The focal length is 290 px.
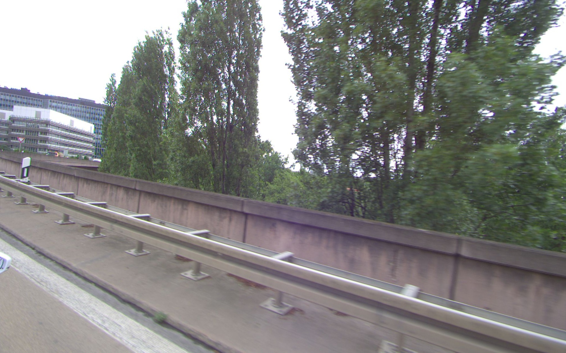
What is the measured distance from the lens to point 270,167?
3478 cm

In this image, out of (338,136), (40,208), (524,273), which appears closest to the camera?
(524,273)

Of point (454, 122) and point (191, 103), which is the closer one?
point (454, 122)

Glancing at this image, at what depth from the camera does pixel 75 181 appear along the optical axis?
8.09 m

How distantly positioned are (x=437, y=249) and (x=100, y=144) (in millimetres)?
47128

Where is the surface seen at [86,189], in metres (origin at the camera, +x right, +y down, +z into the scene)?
(-5.23, 0.14, 7.69)

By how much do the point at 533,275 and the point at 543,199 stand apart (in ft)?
6.00

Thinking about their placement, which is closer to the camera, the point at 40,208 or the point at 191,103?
the point at 40,208

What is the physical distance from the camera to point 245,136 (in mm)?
14512

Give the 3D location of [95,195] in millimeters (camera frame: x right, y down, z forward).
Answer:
(-4771, 279, 7364)

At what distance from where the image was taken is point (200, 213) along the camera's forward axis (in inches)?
209

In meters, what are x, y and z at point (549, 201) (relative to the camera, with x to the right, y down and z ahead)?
(3.85, 0.24, 4.21)

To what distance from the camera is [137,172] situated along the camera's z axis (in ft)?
73.0

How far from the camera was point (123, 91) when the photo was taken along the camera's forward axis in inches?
1323

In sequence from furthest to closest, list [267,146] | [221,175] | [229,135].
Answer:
[267,146] > [221,175] > [229,135]

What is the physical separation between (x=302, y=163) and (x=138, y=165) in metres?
19.0

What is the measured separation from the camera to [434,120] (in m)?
4.22

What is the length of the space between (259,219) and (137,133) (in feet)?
71.2

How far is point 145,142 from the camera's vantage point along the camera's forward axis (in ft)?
74.8

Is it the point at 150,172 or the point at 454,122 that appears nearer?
the point at 454,122

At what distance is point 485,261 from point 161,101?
2450cm

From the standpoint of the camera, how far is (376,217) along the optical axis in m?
6.35

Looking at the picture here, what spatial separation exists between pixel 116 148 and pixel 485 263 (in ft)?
119
